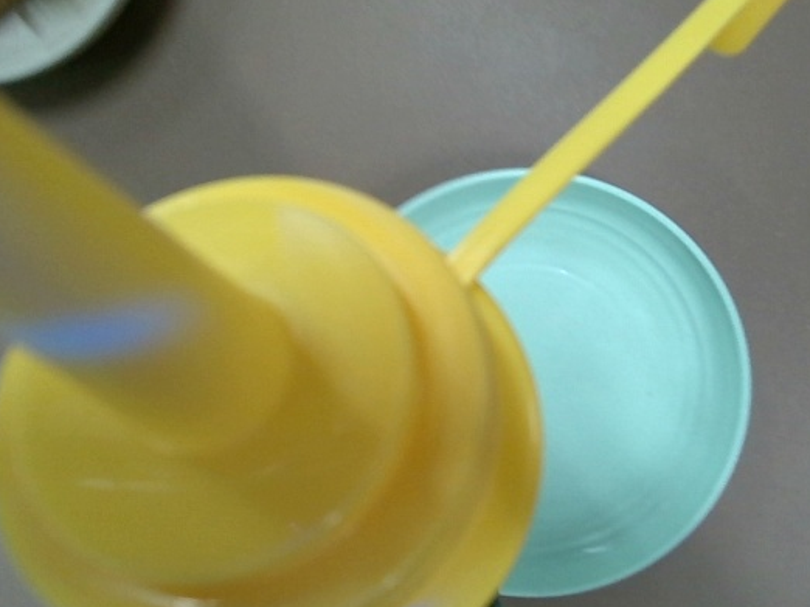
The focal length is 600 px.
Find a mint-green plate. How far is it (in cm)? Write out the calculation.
Pixel: (619, 308)
Endpoints: (607, 185), (632, 574)
Size in pixels = √((632 - 607)² + (574 - 185)²) = 390 px
Real size ≈ 17.7 cm
Distance from the camera = focal length · real size / size in pixels = 600 · 17.7 / 390 = 27.2 cm
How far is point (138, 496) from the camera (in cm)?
6.5
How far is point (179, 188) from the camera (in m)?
0.30
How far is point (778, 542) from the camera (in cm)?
29.8
